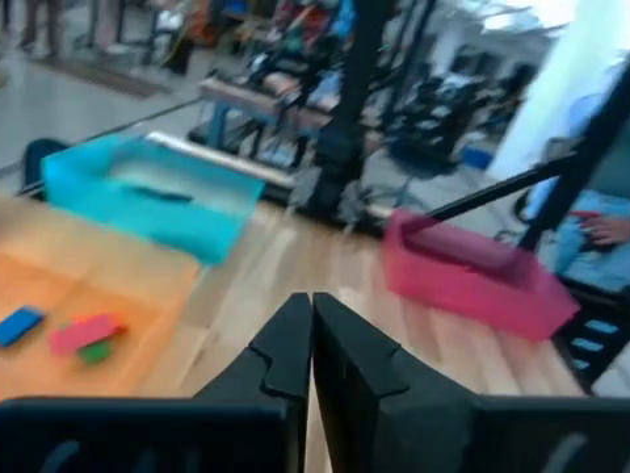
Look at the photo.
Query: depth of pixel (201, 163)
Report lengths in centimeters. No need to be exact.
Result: 70 cm
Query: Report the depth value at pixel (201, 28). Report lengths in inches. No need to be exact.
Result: 175 in
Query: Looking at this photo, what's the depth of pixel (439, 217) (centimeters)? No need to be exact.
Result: 75 cm
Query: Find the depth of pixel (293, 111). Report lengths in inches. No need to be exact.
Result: 70 in
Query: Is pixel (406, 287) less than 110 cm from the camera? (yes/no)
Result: yes
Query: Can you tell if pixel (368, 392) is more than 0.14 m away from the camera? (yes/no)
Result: no
